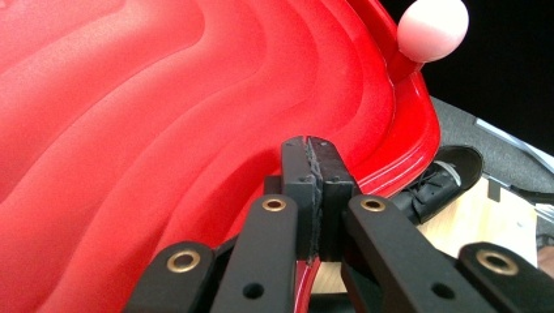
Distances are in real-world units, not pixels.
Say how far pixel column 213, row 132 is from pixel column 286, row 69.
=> ~2.0 inches
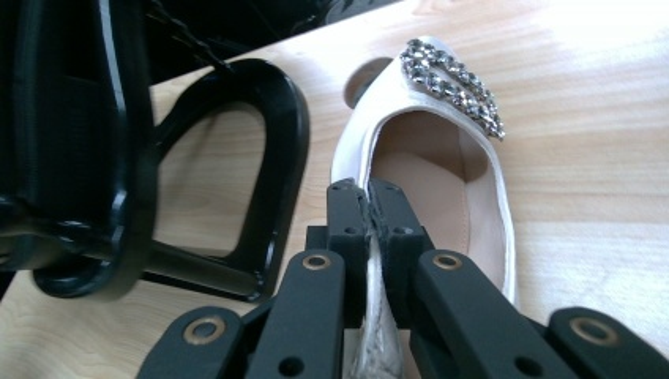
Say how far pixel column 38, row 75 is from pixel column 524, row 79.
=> ~9.7 inches
